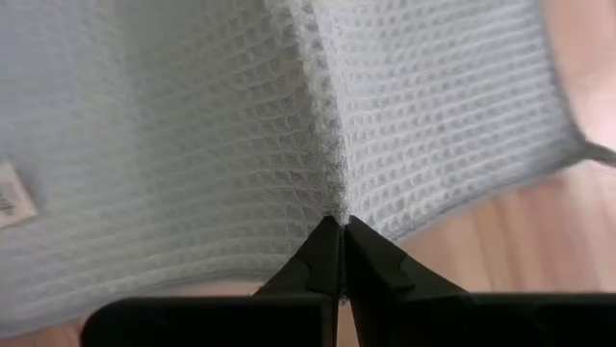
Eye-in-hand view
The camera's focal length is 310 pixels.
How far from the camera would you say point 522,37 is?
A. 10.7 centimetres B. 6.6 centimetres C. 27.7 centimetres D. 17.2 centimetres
D. 17.2 centimetres
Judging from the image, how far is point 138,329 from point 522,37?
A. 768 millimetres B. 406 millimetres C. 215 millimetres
C. 215 millimetres
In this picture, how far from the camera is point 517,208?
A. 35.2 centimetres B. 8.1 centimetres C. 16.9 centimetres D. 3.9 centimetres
C. 16.9 centimetres
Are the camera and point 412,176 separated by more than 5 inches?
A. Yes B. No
A. Yes
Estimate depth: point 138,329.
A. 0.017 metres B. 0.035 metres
B. 0.035 metres
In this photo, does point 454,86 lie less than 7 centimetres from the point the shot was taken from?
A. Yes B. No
B. No
